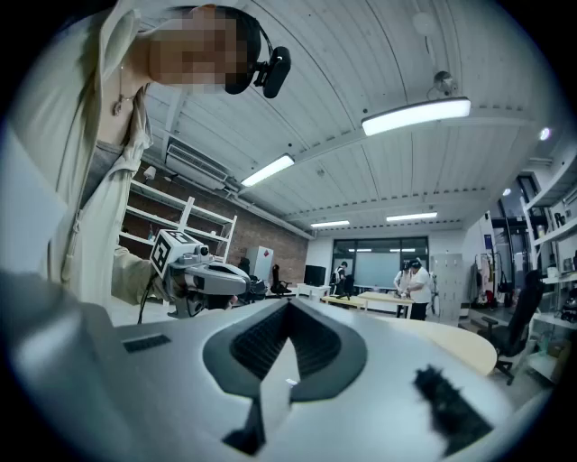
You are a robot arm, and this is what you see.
Which is further into the scene, the spot at pixel <222, 138> or the spot at pixel <300, 218>? Tell me briefly.
Answer:
The spot at pixel <300, 218> is further.
From the camera, how far is the spot at pixel <251, 209>, in metres? A rough figure will do. Tell me briefly.
Answer:
It's 3.7 meters away.
distance from the spot at pixel <222, 138> to the spot at pixel <251, 209>, in metres? A rough figure will do. Tell me briefly.
Answer:
Around 2.1 meters, point to point.
Estimate the true distance between the spot at pixel <275, 272> and the spot at pixel <269, 215>. In metres, please. A rough figure will do. Tell me briefly.
Answer:
About 1.7 meters, straight-line.
